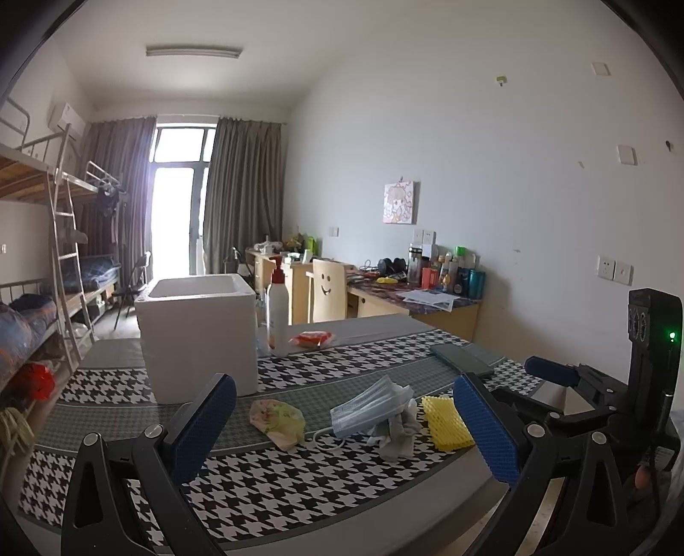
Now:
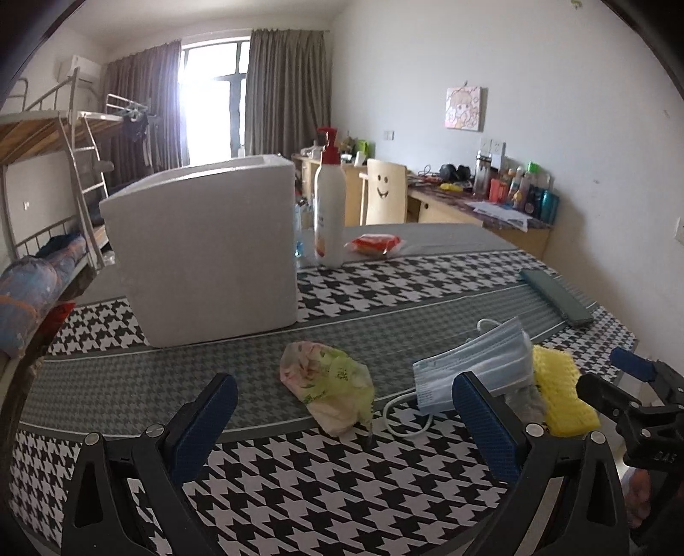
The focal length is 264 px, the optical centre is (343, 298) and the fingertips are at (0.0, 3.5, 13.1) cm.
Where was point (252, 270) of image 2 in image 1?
[230, 356]
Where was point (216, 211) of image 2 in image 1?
[209, 319]
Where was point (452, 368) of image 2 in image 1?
[352, 409]
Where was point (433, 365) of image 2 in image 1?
[342, 409]
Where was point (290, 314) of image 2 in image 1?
[253, 386]
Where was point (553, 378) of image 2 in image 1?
[438, 414]
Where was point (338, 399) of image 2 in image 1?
[284, 427]
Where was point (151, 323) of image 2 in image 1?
[162, 384]
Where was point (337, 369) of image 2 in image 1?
[283, 411]
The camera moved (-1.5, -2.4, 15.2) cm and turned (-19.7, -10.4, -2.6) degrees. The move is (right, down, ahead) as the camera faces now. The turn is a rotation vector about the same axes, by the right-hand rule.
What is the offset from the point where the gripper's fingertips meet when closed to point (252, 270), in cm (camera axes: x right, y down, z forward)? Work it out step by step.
Match in image 1: (230, 356)
Lens distortion: too large to triangulate
Estimated depth ~ 22.0 cm
Right of the camera ~ -8.0 cm
Down from the camera ~ -2.5 cm
Offset = (right, down, depth) - fingertips = (-8.0, -2.5, 22.0) - (0.0, 3.5, 13.1) = (-8.0, -6.0, 8.9) cm
Between the fingers? no
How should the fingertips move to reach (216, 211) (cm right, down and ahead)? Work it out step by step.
Match in image 1: (209, 319)
Lens distortion: noticeable, but triangulation still works here
Without the rotation = (209, 319) rotated by (19.7, 10.4, 2.6) degrees = (263, 223)
Parallax in x = 263 - 216 = 47 px
Pixels from centre = 263 - 343 = -80 px
Depth = (focal length * move right - pixels from centre * move ahead) / parallax = (264 * (-1.5) - (-80) * 15.2) / 47 = (-396 - (-1216)) / 47 = 820 / 47 = 17.4 cm
Right of the camera ~ -9.6 cm
Down from the camera ~ -6.5 cm
Offset = (right, down, depth) - fingertips = (-9.6, -6.5, 17.4) - (0.0, 3.5, 13.1) = (-9.6, -10.0, 4.3) cm
Between the fingers? no
